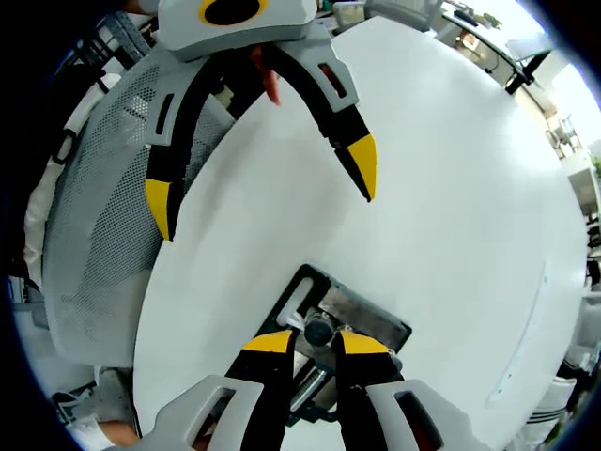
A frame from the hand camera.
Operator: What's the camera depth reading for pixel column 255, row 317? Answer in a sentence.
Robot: Pixel column 255, row 317 appears at a camera distance of 18.9cm.
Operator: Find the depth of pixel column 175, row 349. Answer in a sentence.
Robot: The distance between the lens and pixel column 175, row 349 is 18.5cm.
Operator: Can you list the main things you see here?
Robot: White table, two yellow-tipped grippers, black-and-metal device, grey mesh surface
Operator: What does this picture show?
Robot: Two grippers with yellow-tipped fingers are over a white table, one of them at a black-and-metal device, with a cluttered room around the edges.
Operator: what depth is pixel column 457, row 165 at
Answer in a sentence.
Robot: In this image, the depth of pixel column 457, row 165 is roughly 20.1cm.
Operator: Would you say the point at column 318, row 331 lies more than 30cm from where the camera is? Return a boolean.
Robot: False
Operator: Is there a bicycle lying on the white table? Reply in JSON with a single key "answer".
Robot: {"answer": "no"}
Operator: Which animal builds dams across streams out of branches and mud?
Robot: The beaver
